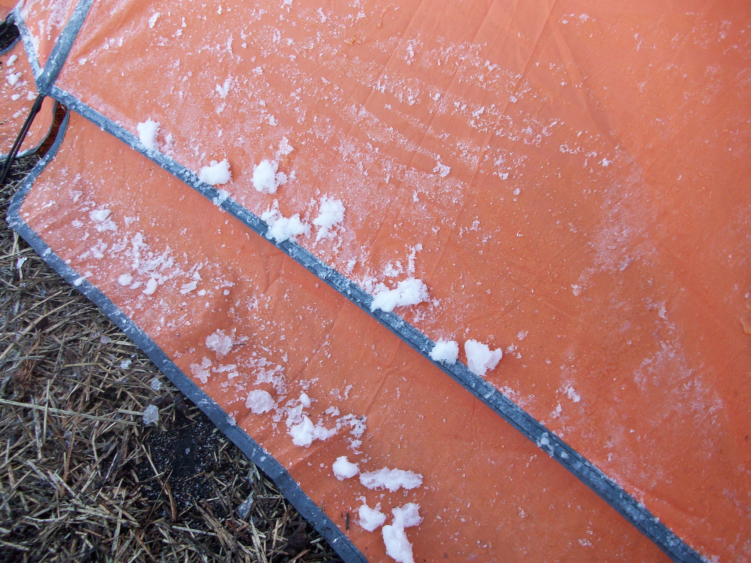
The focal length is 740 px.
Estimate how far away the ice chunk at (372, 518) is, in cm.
77.3
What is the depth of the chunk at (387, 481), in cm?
80.2
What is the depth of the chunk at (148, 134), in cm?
109.5
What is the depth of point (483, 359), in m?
0.811
